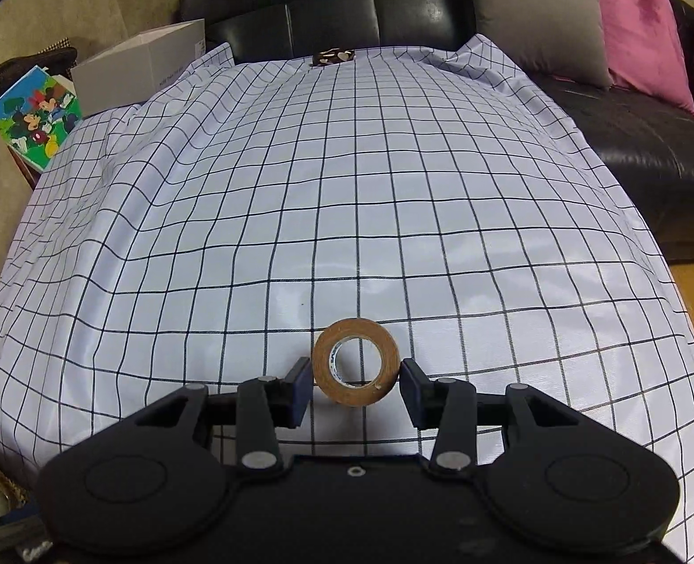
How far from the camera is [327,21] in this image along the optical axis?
72.0 centimetres

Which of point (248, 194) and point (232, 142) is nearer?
point (248, 194)

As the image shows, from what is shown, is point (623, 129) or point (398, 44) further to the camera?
point (398, 44)

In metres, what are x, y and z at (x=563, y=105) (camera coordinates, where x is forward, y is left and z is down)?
(0.460, -0.407, -0.338)

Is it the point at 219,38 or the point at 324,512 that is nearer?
the point at 324,512

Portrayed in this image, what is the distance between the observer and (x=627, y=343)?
17.7 centimetres

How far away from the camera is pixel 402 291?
0.233 metres

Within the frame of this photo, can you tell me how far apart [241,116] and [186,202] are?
209mm

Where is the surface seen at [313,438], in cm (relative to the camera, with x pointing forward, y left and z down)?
(19.1, 2.1, 9.9)

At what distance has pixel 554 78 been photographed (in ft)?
1.891

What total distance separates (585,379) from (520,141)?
299 millimetres

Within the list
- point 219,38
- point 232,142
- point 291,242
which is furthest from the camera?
point 219,38

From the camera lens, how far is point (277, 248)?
26.7 centimetres

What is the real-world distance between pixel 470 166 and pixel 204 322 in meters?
0.287

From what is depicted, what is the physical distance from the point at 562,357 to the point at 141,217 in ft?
1.358

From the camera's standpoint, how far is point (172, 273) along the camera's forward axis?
0.268 metres

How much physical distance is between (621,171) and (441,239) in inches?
16.04

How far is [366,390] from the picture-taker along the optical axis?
0.410 feet

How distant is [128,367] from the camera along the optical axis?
0.736 ft

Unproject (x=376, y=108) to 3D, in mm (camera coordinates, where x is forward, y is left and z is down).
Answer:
(396, -38, -231)

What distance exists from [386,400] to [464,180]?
0.217m

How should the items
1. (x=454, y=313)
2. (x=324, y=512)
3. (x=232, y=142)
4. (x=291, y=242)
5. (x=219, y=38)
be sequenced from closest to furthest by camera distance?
(x=324, y=512), (x=454, y=313), (x=291, y=242), (x=232, y=142), (x=219, y=38)

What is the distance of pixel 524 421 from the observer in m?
0.066
